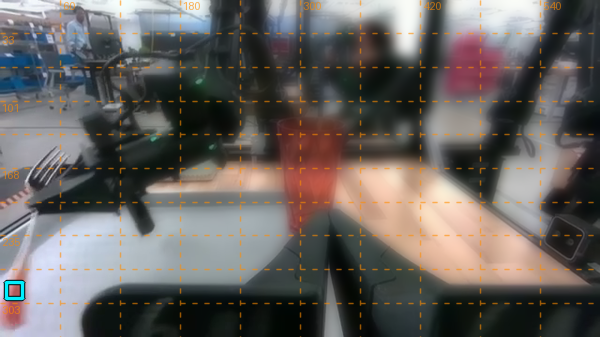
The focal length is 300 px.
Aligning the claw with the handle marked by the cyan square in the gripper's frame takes 33.1cm to the left and 18.4cm down.
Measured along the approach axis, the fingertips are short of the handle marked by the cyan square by 17.2cm.
